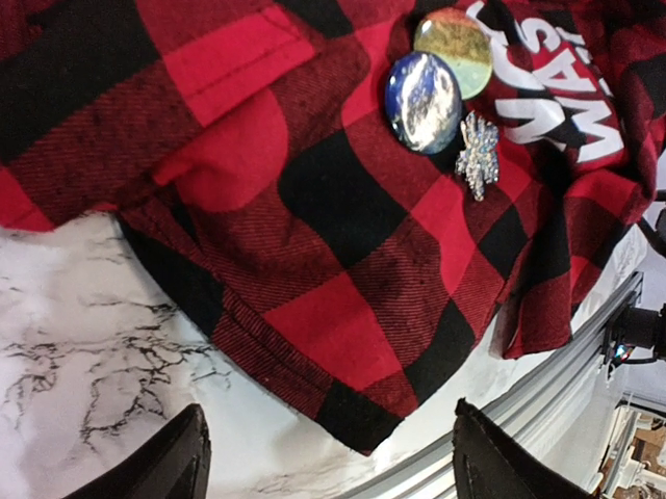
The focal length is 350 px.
- the spot at (x=126, y=315) vs the spot at (x=593, y=342) closest: The spot at (x=126, y=315)
- closest between the spot at (x=257, y=101) and the spot at (x=565, y=218): The spot at (x=257, y=101)
- the spot at (x=619, y=394) z distance from camera: 21.0 inches
- farther one between the spot at (x=218, y=469) and the spot at (x=162, y=42): The spot at (x=218, y=469)
